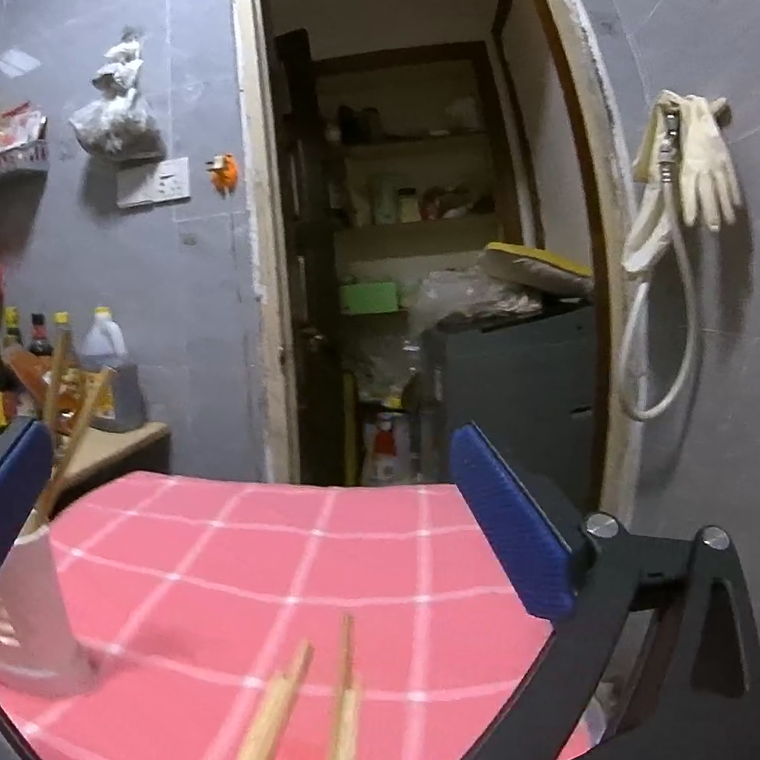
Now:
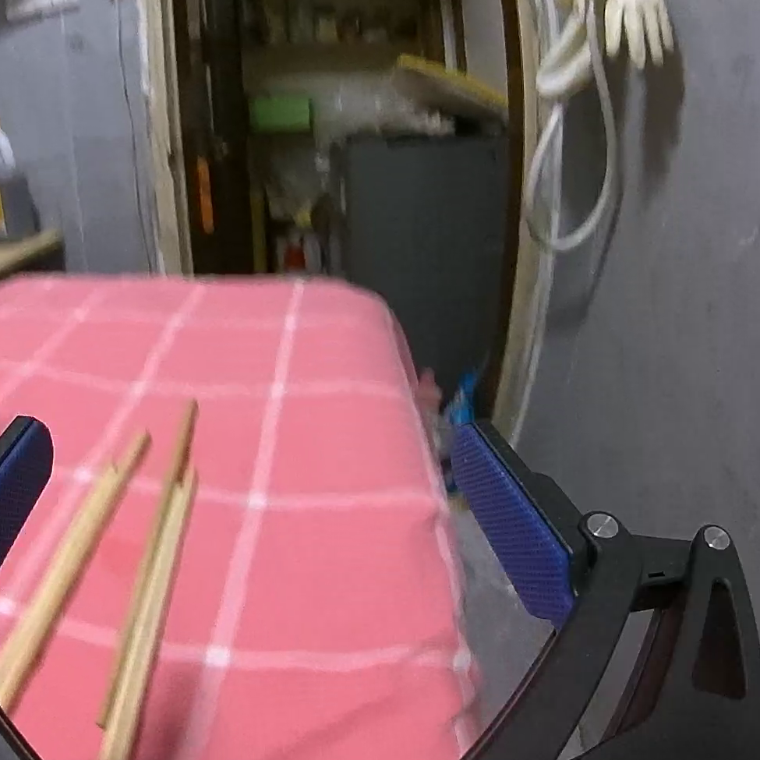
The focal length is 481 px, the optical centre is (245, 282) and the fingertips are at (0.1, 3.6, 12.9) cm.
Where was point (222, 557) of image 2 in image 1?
[396, 748]
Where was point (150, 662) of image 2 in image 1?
out of view
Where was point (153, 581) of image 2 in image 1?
out of view
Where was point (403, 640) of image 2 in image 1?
out of view
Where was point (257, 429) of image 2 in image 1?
[410, 636]
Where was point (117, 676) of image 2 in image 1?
out of view
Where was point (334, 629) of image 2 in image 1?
out of view
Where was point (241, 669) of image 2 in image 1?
out of view
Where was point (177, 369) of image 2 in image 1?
[325, 581]
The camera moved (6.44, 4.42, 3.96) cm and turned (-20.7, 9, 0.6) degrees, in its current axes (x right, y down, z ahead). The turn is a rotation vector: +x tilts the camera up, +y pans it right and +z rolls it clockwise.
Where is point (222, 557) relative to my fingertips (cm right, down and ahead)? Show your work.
In image 1: (396, 748)
Lens distortion: too large to triangulate
Depth ≈ 20.8 cm
Right of the camera ≈ -1.2 cm
Down from the camera ≈ 13.5 cm
Offset = (right, down, depth) − fingertips = (-1.2, 13.5, 20.8) − (0.1, 3.6, 12.9) = (-1.3, 9.9, 7.9) cm
Would closing now pinch that exact spot? no
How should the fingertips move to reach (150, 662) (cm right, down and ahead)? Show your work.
In image 1: out of view, so can't triangulate
Depth ≈ 14.6 cm
Right of the camera ≈ -3.9 cm
Down from the camera ≈ 15.4 cm
Offset = (right, down, depth) − fingertips = (-3.9, 15.4, 14.6) − (0.1, 3.6, 12.9) = (-4.0, 11.8, 1.7) cm
Would closing now pinch that exact spot? no
